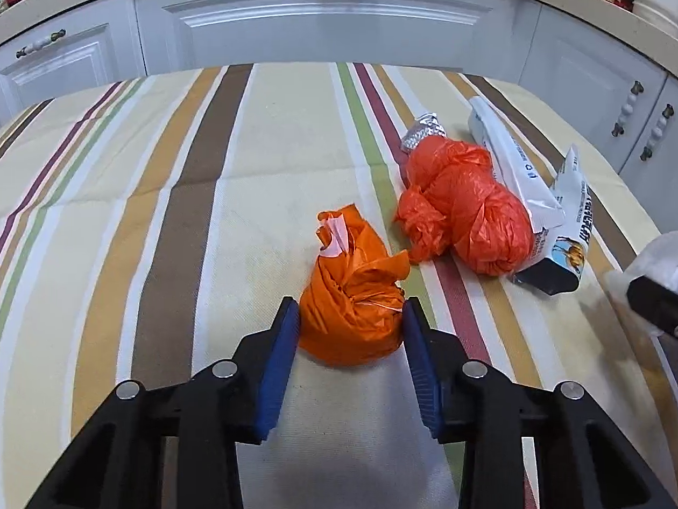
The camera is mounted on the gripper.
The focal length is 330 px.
### Edge to edge, how wide is the small orange plastic bag at (353, 302)?
4cm

### Need to know how long the small orange plastic bag at (353, 302) is before moving on.
6cm

### Which one is deeper in the image, the table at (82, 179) or the larger red-orange bag at (463, 214)?
the table

### Checking: how far is the small orange plastic bag at (353, 302) from my camera right now?
12cm

